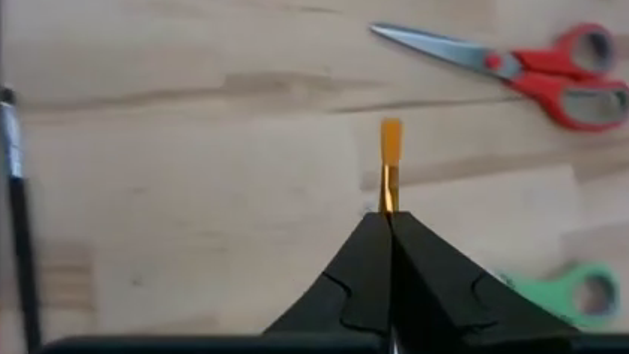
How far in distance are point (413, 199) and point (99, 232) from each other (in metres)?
0.157

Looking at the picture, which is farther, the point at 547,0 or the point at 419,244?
the point at 547,0

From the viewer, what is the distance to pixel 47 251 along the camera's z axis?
0.683 ft

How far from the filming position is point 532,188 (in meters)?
0.300

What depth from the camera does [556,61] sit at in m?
0.300

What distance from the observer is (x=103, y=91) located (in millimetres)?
217

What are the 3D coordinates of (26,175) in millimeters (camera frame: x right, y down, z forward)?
(-119, -1, 206)

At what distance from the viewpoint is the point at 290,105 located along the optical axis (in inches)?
9.67

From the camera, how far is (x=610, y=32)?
0.330 metres

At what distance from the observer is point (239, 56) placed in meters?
0.238

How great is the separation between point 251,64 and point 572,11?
0.232m

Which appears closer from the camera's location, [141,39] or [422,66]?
[141,39]

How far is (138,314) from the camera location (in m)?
0.219

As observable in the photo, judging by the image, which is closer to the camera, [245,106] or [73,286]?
[73,286]

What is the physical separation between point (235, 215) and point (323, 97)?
0.075 m

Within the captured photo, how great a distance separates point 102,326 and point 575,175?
289mm

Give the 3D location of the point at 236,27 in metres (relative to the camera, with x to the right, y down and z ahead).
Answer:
(-0.038, -0.074, 0.238)

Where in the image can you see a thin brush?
[387,166]
